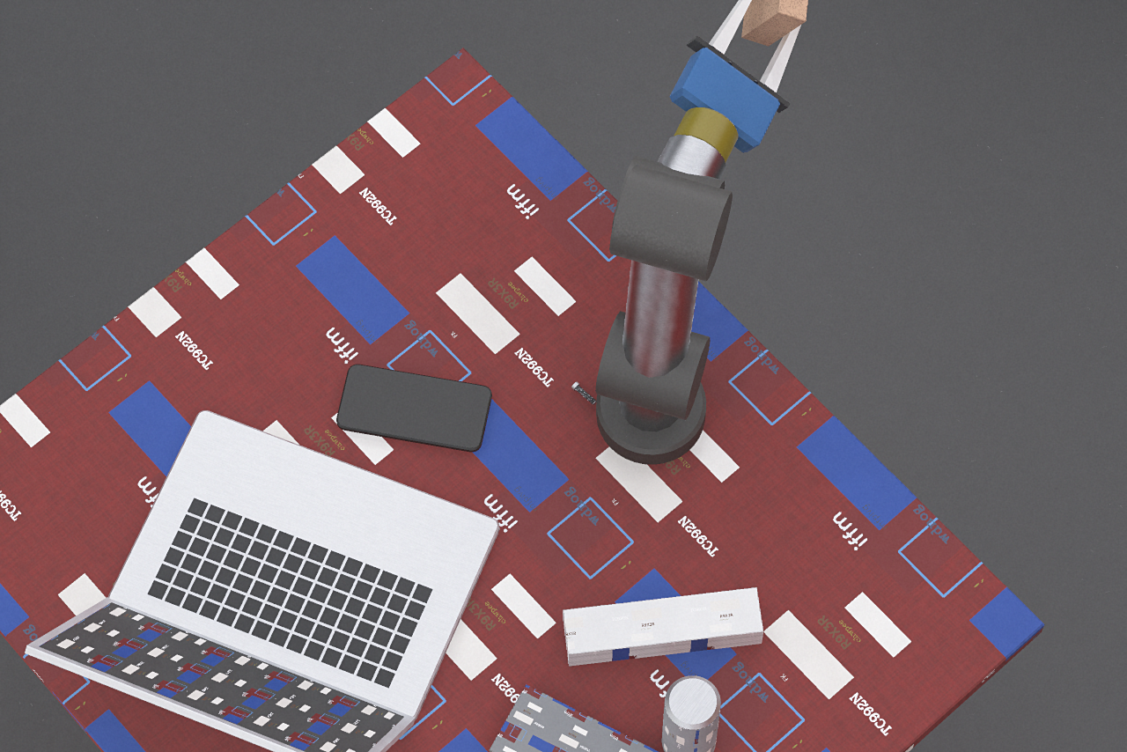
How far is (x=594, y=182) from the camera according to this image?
3185 millimetres

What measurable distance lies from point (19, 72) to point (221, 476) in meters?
1.284

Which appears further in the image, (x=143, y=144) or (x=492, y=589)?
(x=143, y=144)

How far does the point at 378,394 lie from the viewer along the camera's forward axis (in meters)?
3.080

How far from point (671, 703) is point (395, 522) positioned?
0.375m

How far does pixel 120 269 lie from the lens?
13.189 ft

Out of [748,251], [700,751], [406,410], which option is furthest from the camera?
[748,251]

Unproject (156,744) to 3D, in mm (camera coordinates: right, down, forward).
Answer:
(-400, 362, 2942)

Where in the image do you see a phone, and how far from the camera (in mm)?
(414, 408), 3074 mm

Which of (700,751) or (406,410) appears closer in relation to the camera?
(700,751)

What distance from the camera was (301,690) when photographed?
114.50 inches

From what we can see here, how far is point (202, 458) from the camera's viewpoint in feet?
10.006

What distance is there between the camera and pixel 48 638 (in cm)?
282.8

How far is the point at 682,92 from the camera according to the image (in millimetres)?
3022

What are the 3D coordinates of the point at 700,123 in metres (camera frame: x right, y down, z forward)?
(0.138, -0.254, 3.010)

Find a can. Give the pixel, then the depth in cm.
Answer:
(690,716), 281.0 cm

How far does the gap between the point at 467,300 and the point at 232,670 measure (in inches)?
19.02

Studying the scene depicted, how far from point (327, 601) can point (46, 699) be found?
91.7cm

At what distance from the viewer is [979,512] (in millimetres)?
3870
